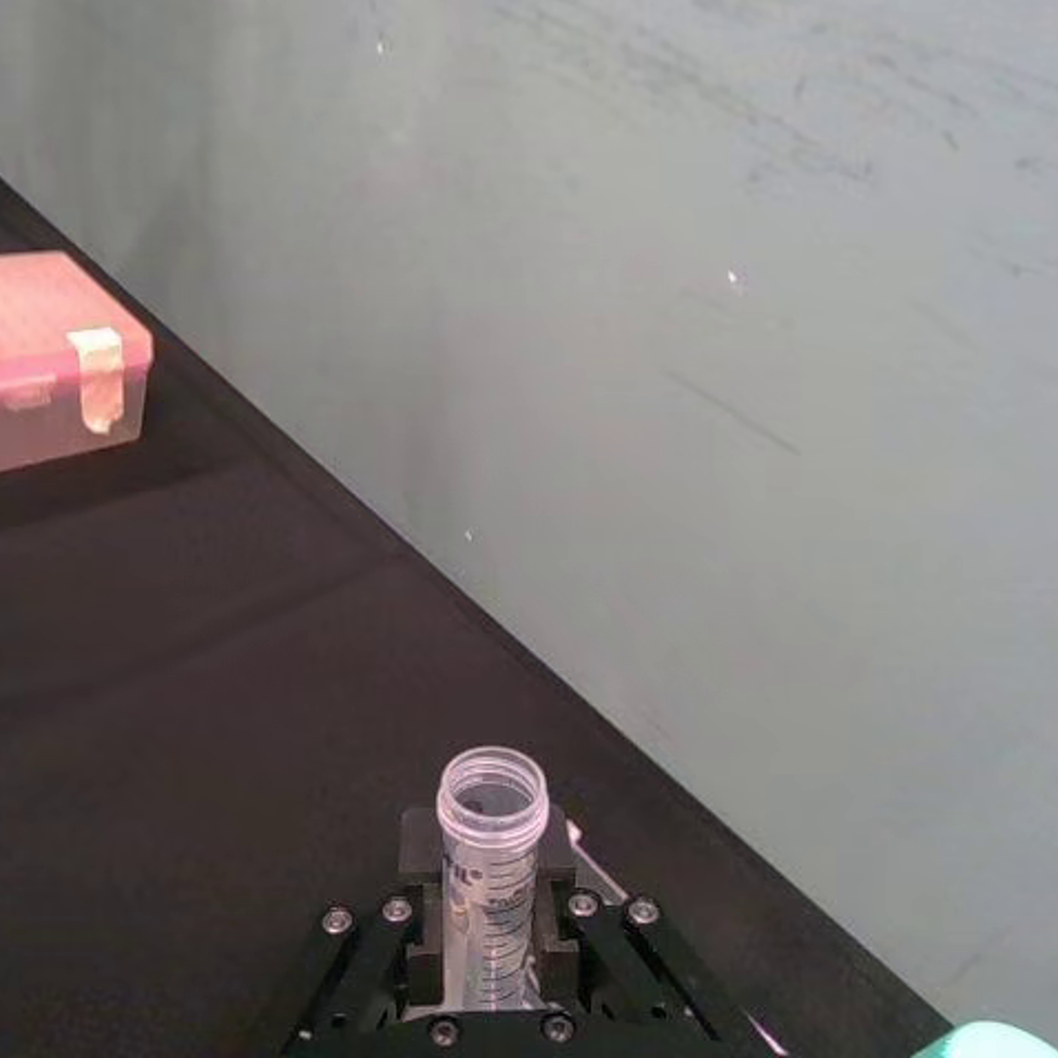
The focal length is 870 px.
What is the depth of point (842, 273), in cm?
56.0
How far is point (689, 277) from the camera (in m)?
0.633
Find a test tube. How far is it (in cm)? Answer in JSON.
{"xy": [494, 804], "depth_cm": 14.6}
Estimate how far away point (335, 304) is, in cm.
90.0
